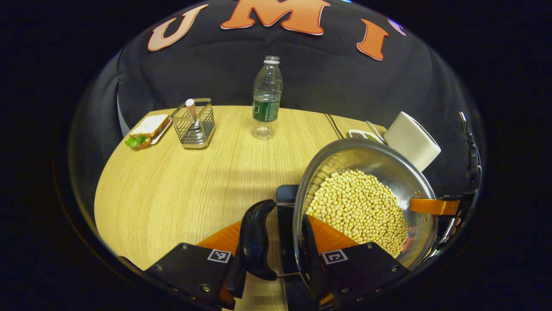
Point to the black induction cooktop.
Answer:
(286, 193)

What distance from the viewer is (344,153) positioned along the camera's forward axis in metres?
0.170

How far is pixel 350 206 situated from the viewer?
160 mm

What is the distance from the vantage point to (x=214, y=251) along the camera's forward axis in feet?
0.208

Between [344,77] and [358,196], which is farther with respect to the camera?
[344,77]

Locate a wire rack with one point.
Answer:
[194, 123]

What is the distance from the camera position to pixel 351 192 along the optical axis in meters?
0.175

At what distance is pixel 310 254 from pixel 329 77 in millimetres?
538

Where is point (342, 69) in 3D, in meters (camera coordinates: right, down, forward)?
(0.239, -0.355, 0.348)

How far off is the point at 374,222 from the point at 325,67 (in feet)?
1.682

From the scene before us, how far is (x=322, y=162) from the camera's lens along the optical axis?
0.462ft

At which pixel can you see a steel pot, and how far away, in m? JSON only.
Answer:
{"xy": [375, 160], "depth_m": 0.183}

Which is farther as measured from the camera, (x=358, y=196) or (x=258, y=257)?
(x=358, y=196)

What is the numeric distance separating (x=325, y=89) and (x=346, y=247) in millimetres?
527

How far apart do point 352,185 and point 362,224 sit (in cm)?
7.2

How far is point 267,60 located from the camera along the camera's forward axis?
0.191 m

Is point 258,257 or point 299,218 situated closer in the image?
point 258,257

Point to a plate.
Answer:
[158,136]

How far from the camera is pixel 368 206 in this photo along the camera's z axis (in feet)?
0.529

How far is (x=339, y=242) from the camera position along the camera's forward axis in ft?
0.252

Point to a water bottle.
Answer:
(267, 99)

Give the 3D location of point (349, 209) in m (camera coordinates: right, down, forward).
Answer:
(0.100, 0.079, 0.156)
